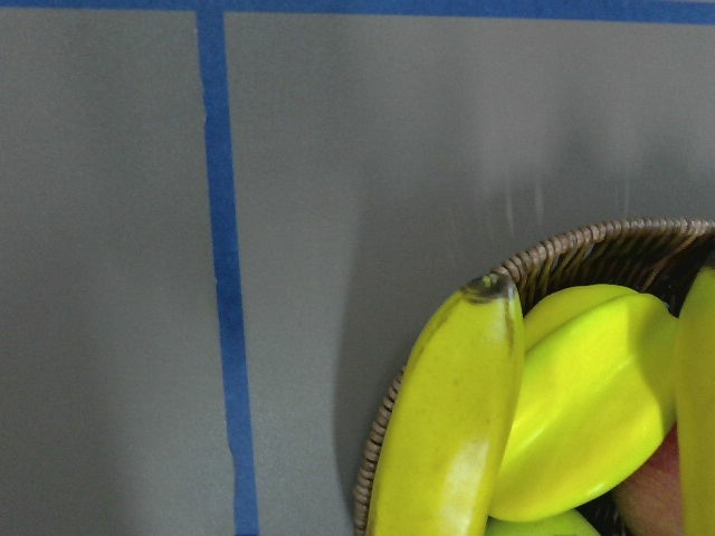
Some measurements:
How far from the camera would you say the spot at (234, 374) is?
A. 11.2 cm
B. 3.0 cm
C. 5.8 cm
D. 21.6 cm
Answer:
D
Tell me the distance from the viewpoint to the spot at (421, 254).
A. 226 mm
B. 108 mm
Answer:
A
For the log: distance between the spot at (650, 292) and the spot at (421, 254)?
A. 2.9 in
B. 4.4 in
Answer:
B
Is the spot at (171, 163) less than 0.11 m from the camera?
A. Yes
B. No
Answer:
B
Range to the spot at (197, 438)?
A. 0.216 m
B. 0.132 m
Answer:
A
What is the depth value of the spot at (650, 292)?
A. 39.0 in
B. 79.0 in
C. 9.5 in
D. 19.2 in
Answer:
C
